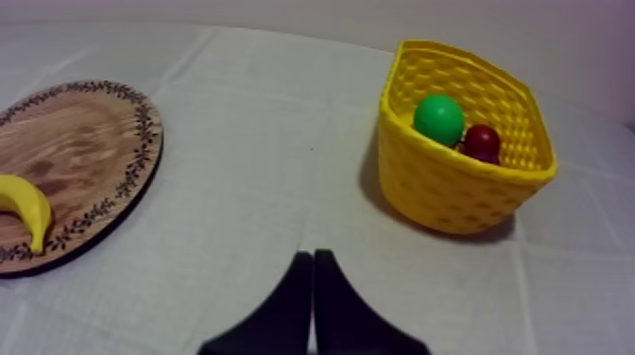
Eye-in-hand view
Report the depth value at point (x=220, y=126). (Unit: inches) Round it.
Answer: Depth: 16 inches.
Checking: how far is point (x=129, y=79) from my camera right now (inches)? Round it.
Answer: Roughly 17 inches.
What distance separates point (x=214, y=160) from the camera (inches)? Round it.
Answer: Roughly 14 inches from the viewpoint.
Tell me the distance between the camera and point (x=16, y=175). (Unit: inches) Round it.
Answer: Depth: 12 inches.
How far do you reckon point (x=129, y=79) is from point (x=214, y=159) (inches)? Round it.
Answer: They're about 8 inches apart.
Given point (x=550, y=210) and point (x=484, y=42), return the one closer to the camera.
Answer: The nearer one is point (x=550, y=210).
Depth estimate for point (x=214, y=159), please. (Unit: inches) Round it.
Answer: Its depth is about 14 inches.
Estimate the true distance between point (x=484, y=42) and point (x=16, y=175). (Unit: inches) Round it.
Answer: About 28 inches.
